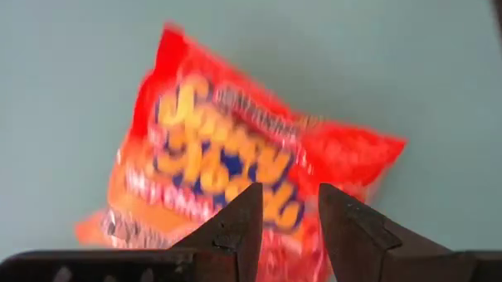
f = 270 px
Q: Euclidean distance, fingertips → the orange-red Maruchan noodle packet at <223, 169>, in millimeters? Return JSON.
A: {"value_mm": 30}
